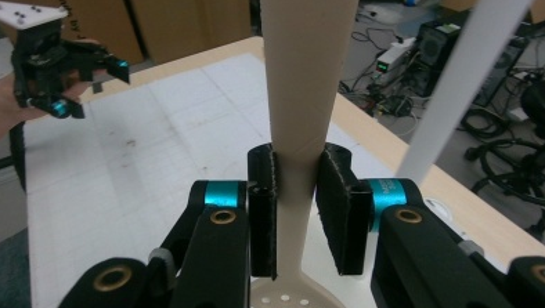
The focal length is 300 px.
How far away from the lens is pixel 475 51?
5.68 inches

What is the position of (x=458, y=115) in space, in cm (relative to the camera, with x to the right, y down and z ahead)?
(10.2, -2.1, 16.7)

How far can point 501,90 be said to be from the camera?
5.474ft

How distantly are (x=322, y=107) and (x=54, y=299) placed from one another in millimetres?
425

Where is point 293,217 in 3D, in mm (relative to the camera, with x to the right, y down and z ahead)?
(9, 26, 123)

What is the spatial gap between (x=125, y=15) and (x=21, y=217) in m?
1.249

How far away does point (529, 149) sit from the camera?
135.3 cm

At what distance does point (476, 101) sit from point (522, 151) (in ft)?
1.175

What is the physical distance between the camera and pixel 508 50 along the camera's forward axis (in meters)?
1.381

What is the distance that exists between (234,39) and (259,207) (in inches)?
89.73

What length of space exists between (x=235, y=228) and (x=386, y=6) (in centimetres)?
288.1

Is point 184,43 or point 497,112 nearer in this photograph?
point 497,112

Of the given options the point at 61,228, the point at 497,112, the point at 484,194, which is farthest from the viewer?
the point at 497,112

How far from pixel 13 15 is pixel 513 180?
1.476 m

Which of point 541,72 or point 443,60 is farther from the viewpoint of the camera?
point 541,72

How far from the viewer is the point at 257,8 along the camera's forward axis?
7.252 ft

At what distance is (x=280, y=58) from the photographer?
70mm

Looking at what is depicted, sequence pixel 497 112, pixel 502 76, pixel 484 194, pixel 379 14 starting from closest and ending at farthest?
pixel 484 194 → pixel 502 76 → pixel 497 112 → pixel 379 14

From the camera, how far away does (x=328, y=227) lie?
0.290 ft

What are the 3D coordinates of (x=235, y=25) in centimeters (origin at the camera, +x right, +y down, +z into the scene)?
(-26.0, -90.7, 211.9)

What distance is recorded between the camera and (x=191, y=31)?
195.9 centimetres

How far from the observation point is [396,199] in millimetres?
72

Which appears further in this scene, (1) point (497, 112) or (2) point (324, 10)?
(1) point (497, 112)
